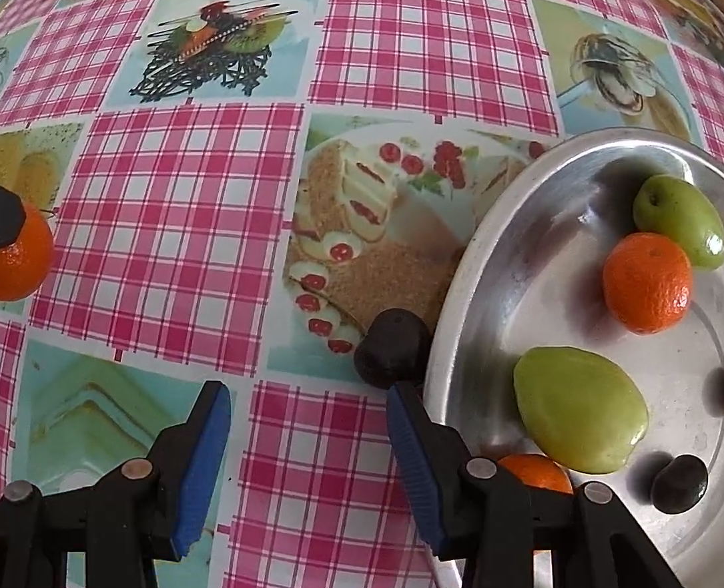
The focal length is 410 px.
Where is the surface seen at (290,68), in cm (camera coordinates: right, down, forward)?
(-3.3, -11.5, 18.4)

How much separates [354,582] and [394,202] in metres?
0.153

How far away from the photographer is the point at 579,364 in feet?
0.402

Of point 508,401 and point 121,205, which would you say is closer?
point 508,401

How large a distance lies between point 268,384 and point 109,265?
9.3 centimetres

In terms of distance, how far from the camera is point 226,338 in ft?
0.503

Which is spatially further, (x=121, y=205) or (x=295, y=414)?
(x=121, y=205)

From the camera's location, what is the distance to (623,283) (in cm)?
13.4

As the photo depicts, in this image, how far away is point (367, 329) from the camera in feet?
0.506

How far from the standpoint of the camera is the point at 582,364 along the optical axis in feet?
0.401

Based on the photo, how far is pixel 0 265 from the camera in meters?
0.090

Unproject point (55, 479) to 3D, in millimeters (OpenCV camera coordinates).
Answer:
(-137, 88, 135)

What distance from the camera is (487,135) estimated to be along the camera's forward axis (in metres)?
0.174

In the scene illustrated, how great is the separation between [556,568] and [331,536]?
0.097m

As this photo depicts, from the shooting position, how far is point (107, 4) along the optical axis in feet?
0.678

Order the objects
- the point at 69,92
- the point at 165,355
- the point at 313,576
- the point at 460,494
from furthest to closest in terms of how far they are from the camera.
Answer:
the point at 69,92
the point at 165,355
the point at 313,576
the point at 460,494

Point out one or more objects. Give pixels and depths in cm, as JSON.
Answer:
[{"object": "checked tablecloth", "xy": [189, 201], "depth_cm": 16.7}, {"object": "larger green fruit", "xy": [580, 418], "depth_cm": 11.4}, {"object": "metal tray", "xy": [481, 255], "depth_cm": 12.6}]
